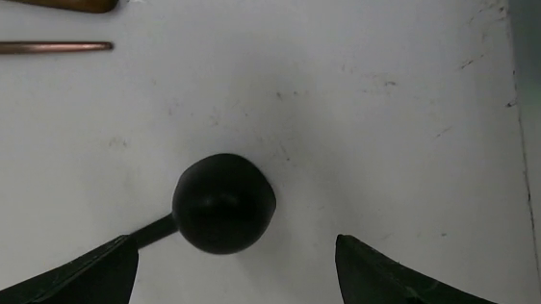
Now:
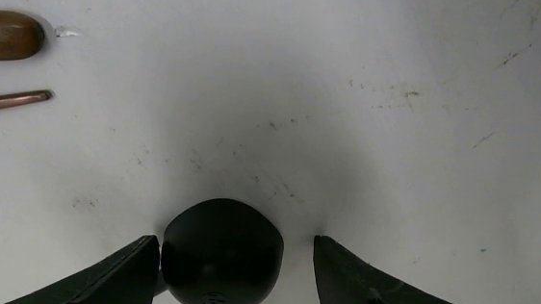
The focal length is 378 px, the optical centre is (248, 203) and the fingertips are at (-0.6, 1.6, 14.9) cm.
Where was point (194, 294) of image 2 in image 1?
[199, 231]
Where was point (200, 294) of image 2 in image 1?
[203, 231]
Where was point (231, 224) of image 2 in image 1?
[235, 173]
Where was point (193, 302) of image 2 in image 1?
[198, 239]
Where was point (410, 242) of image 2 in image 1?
[386, 217]
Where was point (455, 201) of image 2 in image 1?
[423, 183]
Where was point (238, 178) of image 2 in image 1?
[246, 137]
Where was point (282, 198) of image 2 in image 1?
[280, 160]
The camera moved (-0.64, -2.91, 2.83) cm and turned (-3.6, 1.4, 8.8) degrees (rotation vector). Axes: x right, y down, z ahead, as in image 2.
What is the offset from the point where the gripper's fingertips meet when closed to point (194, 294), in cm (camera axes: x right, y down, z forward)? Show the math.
Same point in image 1: (199, 231)
Lens distortion: small
With the camera's turn undone = (199, 231) rotated by (3.6, -1.4, -8.8) degrees = (193, 215)
Shift in y = 215 - 294 = -79 px
Pixels from centre = 215 - 203 = 12 px
Depth = (focal length * move down - pixels from centre * move ahead) / shift = (378 * (-2.91) - 12 * 2.83) / (-79) = (-1099.98 - 33.96) / (-79) = -1133.94 / (-79) = 14.4 cm
Right of the camera = (x - centre x) * depth / focal length = (194 - 248) * 14.4 / 378 = -2.1 cm
Down from the camera = (y - centre y) * depth / focal length = (294 - 203) * 14.4 / 378 = 3.5 cm
From the fingertips = (right, down, depth) - fingertips = (-2.1, 3.5, 14.4) - (-0.6, 1.6, 14.9) = (-1.5, 1.9, -0.5) cm
Would the fingertips close on that exact spot? yes
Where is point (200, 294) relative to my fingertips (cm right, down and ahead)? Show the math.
Same point in image 1: (203, 231)
Lens distortion: small
With the camera's turn undone = (203, 231) rotated by (3.6, -1.4, -8.8) degrees = (197, 215)
Shift in y = 215 - 294 = -79 px
Pixels from centre = 215 - 203 = 12 px
Depth = (focal length * move down - pixels from centre * move ahead) / shift = (378 * (-2.91) - 12 * 2.83) / (-79) = (-1099.98 - 33.96) / (-79) = -1133.94 / (-79) = 14.4 cm
Right of the camera = (x - centre x) * depth / focal length = (200 - 248) * 14.4 / 378 = -1.8 cm
Down from the camera = (y - centre y) * depth / focal length = (294 - 203) * 14.4 / 378 = 3.5 cm
From the fingertips = (right, down, depth) - fingertips = (-1.8, 3.5, 14.4) - (-0.6, 1.6, 14.9) = (-1.2, 1.9, -0.5) cm
Would the fingertips close on that exact spot? yes
